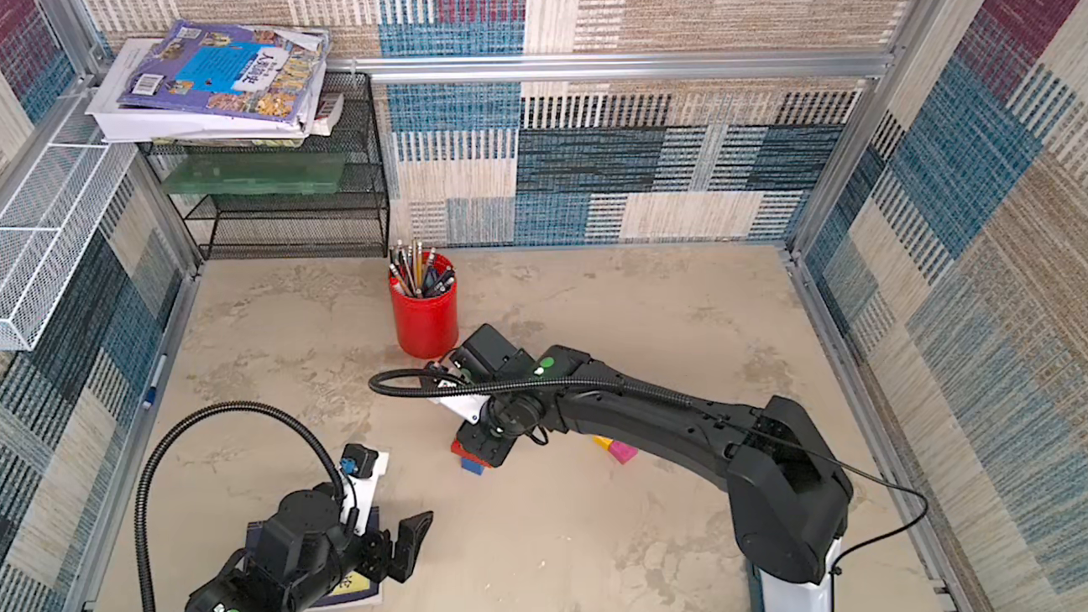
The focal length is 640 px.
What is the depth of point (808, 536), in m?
0.503
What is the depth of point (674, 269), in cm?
120.5
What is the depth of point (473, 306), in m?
1.154
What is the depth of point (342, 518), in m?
0.709
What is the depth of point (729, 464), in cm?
49.9
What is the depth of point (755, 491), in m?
0.479
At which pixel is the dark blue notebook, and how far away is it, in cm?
(356, 585), 82.9 cm
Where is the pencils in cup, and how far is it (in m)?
(415, 271), 1.025 m
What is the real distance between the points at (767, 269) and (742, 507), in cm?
83.4
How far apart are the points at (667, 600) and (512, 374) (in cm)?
39.6
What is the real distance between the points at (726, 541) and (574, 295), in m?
0.479
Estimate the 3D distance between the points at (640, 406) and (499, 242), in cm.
73.6
